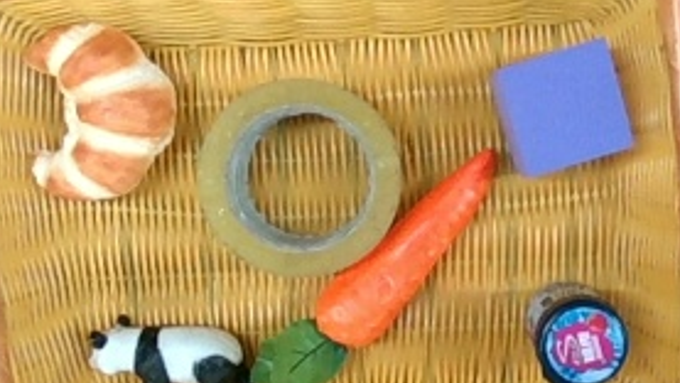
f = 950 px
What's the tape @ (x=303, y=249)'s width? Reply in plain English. Measured across, the tape @ (x=303, y=249) comes to 4.3 inches.
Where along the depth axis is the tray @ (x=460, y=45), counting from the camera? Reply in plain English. The depth of the tray @ (x=460, y=45) is 22.2 inches.
